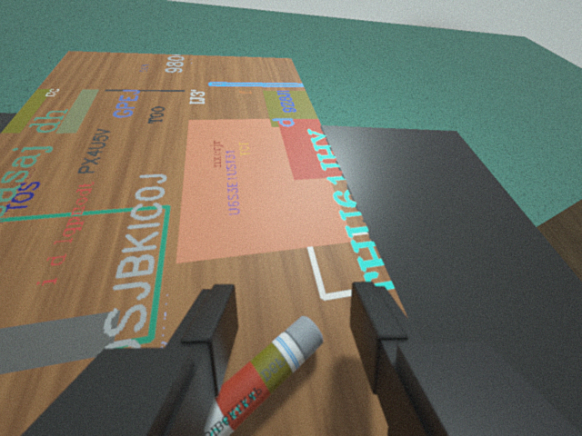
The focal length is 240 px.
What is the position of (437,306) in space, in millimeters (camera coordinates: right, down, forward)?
(75, 45, 123)

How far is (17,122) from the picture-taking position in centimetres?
17.3

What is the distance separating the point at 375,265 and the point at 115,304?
0.128 m

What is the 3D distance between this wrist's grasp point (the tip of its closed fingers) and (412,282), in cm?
7.0

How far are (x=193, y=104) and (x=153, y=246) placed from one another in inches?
5.58

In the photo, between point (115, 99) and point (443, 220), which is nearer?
point (443, 220)

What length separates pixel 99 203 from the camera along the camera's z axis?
0.457 ft

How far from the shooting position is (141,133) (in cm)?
18.0

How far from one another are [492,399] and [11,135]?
0.274 meters

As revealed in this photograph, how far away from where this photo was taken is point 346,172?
0.177 meters

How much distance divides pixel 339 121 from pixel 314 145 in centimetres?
190.8

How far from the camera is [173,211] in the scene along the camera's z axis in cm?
14.1

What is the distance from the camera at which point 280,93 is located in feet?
0.774

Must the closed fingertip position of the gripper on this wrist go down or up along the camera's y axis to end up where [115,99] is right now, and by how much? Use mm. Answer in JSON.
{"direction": "up", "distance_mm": 136}

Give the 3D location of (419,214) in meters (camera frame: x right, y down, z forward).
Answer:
(0.085, -0.002, 0.159)

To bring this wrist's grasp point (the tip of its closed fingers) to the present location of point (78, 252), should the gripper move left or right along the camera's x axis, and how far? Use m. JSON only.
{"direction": "left", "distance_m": 0.108}

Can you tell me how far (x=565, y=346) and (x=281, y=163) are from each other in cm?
18.4

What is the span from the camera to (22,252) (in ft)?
0.387

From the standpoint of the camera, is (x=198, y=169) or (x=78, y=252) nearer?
(x=78, y=252)

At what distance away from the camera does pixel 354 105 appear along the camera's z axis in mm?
2091

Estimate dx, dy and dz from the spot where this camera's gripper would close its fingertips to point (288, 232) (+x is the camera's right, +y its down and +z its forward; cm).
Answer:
(-0.2, -2.9, 3.9)

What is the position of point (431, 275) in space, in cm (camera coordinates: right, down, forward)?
(7.8, 3.2, 13.3)

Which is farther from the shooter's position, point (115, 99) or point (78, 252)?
point (115, 99)

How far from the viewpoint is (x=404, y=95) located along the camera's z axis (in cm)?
230.0

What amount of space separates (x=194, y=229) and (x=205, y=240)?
0.010 m
